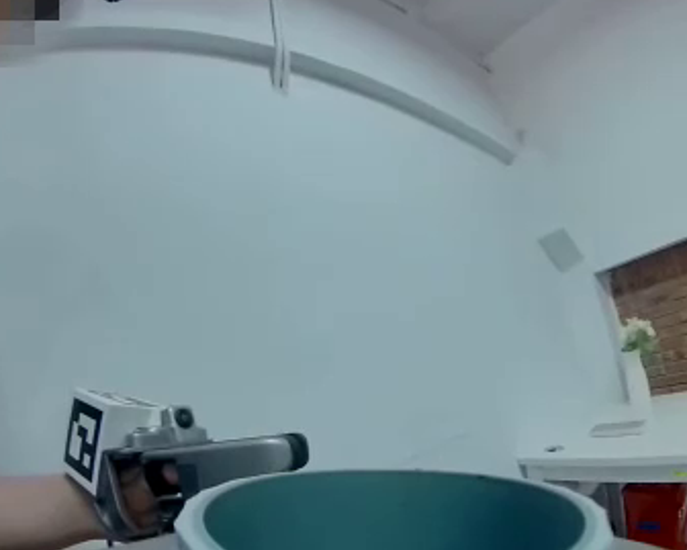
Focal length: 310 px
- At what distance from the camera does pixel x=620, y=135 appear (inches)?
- 44.5 in
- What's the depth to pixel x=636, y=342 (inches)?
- 34.4 in
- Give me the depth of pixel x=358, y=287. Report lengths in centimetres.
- 77.9 cm
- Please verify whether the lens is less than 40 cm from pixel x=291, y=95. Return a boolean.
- false
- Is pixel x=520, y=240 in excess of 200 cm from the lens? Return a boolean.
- false
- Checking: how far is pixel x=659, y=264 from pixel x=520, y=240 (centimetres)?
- 71.5 cm
